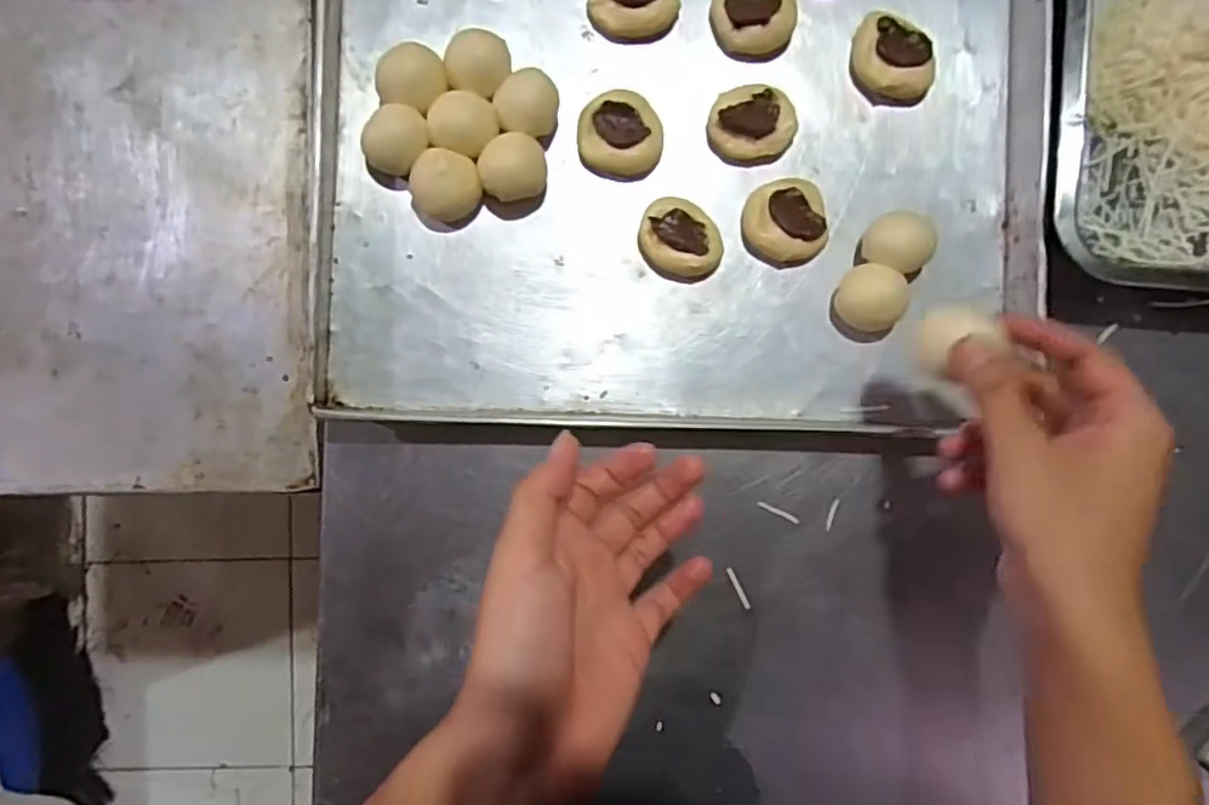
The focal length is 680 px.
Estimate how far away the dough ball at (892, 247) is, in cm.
43.0
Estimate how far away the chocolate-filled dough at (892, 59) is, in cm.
43.6
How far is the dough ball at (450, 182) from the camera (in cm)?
43.2
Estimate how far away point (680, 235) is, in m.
0.429
